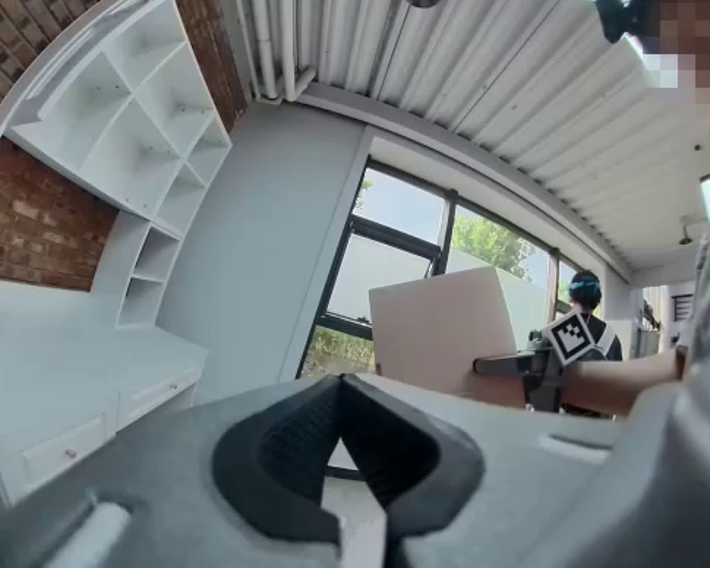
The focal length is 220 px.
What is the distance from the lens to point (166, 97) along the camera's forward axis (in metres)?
0.64

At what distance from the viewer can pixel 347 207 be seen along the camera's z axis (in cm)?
153.6

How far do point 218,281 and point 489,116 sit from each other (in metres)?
2.41

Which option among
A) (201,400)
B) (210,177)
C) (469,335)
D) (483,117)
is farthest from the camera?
(483,117)

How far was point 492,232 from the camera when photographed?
220.1cm

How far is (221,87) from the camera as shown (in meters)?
1.03

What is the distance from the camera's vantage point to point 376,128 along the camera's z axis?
1.62 metres

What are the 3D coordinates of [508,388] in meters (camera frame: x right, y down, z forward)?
(0.260, 0.179, 0.317)

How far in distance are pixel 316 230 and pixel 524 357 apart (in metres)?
1.39

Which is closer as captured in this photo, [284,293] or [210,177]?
[210,177]

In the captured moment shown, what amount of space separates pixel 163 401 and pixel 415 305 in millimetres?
944

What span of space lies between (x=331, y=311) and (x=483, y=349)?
5.174 ft

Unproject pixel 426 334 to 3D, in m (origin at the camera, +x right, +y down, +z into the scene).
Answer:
(0.123, 0.087, 0.368)

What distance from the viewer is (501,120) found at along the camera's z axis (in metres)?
1.34

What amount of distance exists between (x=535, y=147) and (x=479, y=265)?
1245mm

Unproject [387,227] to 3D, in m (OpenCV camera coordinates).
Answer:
(0.281, -0.486, 1.858)

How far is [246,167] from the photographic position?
1410mm

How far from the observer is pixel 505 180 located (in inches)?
69.46

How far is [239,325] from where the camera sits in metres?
1.33

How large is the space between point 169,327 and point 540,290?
3748 millimetres

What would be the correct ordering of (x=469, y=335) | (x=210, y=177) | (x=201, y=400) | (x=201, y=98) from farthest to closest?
(x=201, y=400)
(x=210, y=177)
(x=201, y=98)
(x=469, y=335)

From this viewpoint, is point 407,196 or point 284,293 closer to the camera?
point 284,293

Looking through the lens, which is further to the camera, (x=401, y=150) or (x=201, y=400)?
(x=401, y=150)
